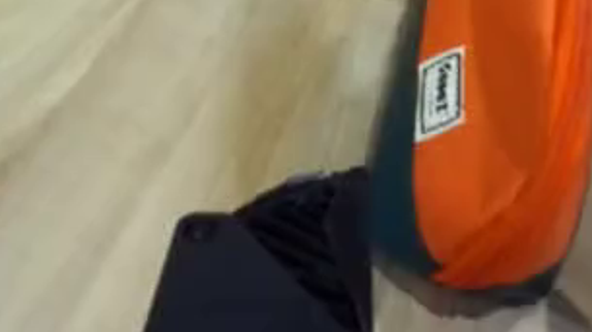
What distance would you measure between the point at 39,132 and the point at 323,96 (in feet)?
0.364

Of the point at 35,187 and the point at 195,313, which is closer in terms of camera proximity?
the point at 195,313

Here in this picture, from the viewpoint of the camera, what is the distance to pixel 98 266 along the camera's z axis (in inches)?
9.33

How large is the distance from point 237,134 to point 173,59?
46mm

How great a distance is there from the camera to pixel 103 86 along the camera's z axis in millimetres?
282

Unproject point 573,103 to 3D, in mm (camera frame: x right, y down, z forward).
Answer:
(83, -19, 204)

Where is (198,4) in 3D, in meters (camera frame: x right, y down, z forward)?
(-0.043, -0.073, 0.322)

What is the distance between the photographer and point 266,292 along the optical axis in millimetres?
121

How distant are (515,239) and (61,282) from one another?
0.141 meters

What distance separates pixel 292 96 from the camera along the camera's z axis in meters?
0.299

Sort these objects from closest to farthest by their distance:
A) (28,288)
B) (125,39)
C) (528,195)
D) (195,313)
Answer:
(195,313)
(528,195)
(28,288)
(125,39)

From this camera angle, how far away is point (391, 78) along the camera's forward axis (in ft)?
1.036

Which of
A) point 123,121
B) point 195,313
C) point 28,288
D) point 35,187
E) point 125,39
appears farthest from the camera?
point 125,39

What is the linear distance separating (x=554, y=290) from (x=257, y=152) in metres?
0.126

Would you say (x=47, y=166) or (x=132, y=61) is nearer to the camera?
(x=47, y=166)

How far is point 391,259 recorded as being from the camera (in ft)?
0.839

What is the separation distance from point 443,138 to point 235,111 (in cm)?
9.1

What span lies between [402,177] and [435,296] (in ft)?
0.146

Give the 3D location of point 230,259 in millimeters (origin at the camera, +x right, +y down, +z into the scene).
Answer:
(-12, 17, 130)

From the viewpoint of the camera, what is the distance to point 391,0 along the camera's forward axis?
353mm

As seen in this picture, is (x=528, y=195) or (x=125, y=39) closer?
(x=528, y=195)

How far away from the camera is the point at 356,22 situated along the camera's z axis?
33.7cm

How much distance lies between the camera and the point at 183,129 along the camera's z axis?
27.7 cm
